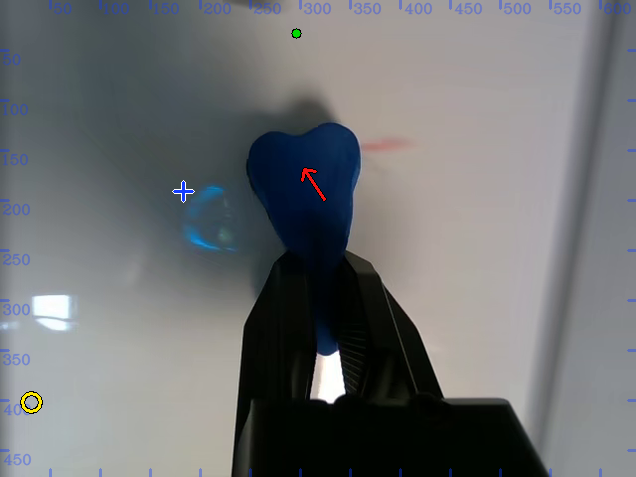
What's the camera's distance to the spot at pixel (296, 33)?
13.9 cm.
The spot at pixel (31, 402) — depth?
15.0 cm.
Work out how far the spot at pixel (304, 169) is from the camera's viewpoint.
12.4 cm.
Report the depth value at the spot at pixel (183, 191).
14.3 cm.
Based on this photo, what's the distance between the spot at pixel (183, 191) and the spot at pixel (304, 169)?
4.9 cm.
